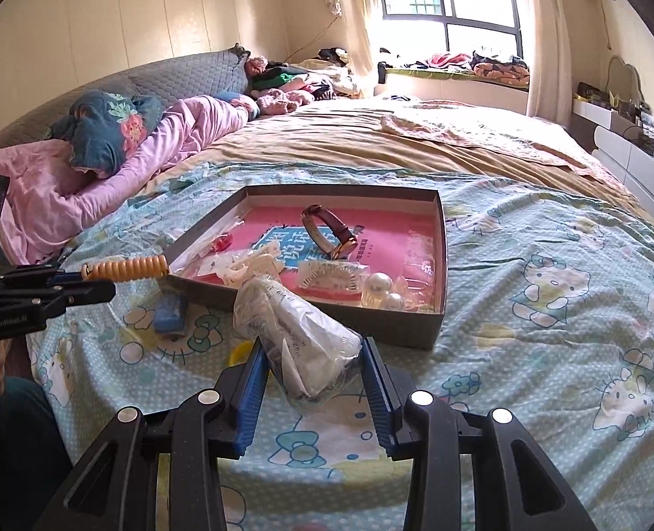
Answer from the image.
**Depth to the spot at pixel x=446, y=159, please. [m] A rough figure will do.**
0.53 metres

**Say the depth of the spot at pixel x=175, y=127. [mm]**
811 millimetres

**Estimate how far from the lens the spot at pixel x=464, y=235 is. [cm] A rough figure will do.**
31 centimetres

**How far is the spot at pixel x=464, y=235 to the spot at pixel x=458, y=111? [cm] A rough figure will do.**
119 centimetres

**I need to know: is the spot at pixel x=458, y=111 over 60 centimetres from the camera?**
Yes

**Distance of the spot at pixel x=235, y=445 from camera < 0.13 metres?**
Yes

